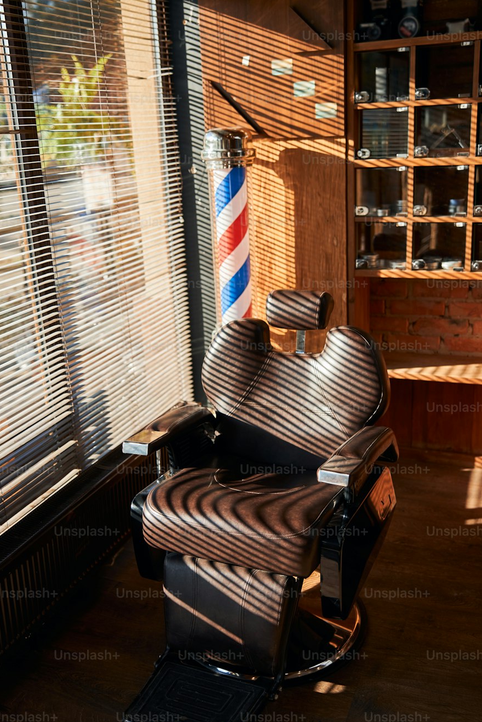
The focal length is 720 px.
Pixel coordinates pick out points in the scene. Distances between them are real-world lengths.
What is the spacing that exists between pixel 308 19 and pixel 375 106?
0.46m

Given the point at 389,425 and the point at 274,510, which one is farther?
the point at 389,425

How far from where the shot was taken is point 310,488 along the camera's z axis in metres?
2.33

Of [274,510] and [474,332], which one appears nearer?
[274,510]

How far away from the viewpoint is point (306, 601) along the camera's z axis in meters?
2.63

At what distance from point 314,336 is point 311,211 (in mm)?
575

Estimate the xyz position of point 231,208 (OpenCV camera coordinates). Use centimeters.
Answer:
(-4, -66, 314)

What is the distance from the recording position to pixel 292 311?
8.21 ft

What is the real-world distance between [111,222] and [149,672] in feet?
5.79

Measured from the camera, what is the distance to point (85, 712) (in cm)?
218

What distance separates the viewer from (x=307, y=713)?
2135 millimetres

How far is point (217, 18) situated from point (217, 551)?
93.0 inches

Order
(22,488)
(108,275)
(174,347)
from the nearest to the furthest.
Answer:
1. (22,488)
2. (108,275)
3. (174,347)

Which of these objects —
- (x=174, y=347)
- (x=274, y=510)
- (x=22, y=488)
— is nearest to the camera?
(x=274, y=510)

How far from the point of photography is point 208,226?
3.68 meters

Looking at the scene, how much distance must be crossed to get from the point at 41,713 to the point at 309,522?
101 cm

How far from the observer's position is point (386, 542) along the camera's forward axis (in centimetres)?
300

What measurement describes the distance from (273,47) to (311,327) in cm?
142

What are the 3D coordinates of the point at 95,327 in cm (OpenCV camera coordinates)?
(-60, -14, 294)

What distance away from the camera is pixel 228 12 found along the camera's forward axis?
10.4ft

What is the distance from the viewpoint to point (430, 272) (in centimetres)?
321

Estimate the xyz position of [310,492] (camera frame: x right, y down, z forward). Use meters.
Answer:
(0.22, 0.42, 2.29)

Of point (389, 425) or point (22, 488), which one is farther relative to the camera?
point (389, 425)
